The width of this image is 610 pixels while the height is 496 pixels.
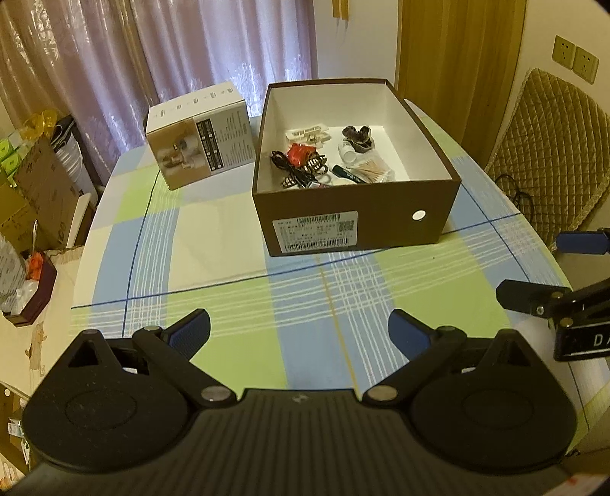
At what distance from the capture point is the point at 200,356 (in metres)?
0.31

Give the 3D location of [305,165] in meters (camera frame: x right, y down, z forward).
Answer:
(0.009, -0.135, 0.485)

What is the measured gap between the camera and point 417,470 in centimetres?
3.6

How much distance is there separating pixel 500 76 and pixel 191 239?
3.397 ft

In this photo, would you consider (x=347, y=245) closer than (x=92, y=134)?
Yes

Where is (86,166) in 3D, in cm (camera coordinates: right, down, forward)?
(-123.8, -44.3, 126.2)

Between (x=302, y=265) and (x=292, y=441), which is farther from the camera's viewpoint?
(x=302, y=265)

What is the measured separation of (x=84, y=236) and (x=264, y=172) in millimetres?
1154

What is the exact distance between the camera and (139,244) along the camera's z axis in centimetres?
42.7

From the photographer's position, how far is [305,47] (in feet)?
4.02

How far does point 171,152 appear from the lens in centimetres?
44.5

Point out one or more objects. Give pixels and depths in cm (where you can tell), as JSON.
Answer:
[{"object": "tangled black cable", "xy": [282, 162]}, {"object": "brown shoebox", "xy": [354, 225], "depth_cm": 34.5}, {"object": "dark ruffled scrunchie", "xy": [358, 136], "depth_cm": 50.9}, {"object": "dark green pen-like tube", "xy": [349, 175], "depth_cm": 47.0}, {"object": "closed printed carton", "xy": [200, 147], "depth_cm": 46.3}, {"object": "crinkled red wrapper", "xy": [299, 152], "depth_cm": 49.6}]

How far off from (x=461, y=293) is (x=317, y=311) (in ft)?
0.64

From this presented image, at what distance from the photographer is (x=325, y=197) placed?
306 millimetres

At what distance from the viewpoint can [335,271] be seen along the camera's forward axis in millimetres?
371

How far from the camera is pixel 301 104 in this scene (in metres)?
0.55

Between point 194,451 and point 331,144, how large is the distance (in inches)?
22.50
